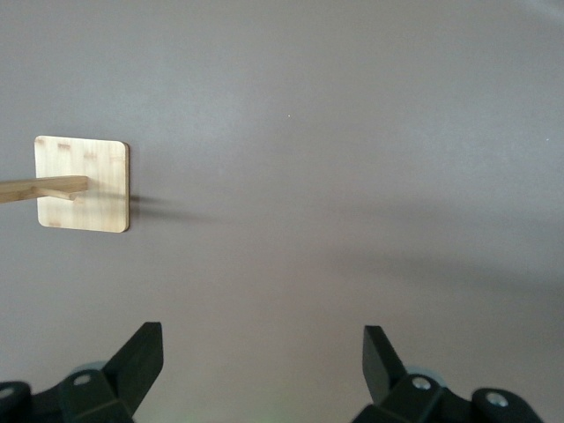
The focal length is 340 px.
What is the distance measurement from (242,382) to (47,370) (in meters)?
0.39

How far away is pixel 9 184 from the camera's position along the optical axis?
434mm

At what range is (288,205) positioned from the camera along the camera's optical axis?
0.60m

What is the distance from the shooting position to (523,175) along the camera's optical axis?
0.58 metres

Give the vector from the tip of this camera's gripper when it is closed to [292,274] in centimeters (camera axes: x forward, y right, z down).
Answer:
(45.4, 2.4, 4.5)

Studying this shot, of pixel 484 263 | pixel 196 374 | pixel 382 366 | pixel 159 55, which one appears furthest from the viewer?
pixel 196 374

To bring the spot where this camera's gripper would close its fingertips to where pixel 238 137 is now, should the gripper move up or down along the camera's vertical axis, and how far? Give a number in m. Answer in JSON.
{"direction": "up", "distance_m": 0.194}

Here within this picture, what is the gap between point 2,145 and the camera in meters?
0.59

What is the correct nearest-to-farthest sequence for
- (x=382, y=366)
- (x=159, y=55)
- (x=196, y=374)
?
1. (x=382, y=366)
2. (x=159, y=55)
3. (x=196, y=374)

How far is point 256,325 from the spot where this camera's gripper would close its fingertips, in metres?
0.50

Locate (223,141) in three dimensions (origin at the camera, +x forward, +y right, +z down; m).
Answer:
(0.582, -0.105, -0.126)

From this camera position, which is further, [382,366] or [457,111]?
[457,111]

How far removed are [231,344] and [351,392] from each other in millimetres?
250

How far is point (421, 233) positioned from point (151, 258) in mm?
487

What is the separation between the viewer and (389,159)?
22.78 inches

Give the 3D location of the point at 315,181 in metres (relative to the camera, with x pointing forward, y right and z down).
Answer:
(0.588, 0.052, -0.059)

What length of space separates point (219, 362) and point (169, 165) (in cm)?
38.2

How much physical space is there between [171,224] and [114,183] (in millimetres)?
120

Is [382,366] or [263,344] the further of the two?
[263,344]

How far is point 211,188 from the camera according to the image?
0.60 m

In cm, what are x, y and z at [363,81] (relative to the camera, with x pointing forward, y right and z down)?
(55.8, 12.9, -22.0)

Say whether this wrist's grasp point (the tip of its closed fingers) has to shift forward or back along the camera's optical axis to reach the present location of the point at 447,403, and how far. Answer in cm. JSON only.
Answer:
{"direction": "back", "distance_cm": 6.2}

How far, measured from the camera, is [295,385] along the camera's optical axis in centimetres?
65.6

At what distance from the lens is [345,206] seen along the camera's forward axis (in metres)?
0.59

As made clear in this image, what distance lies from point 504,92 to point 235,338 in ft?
2.08

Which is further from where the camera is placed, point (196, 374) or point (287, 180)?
point (196, 374)

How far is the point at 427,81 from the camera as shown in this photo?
0.56m
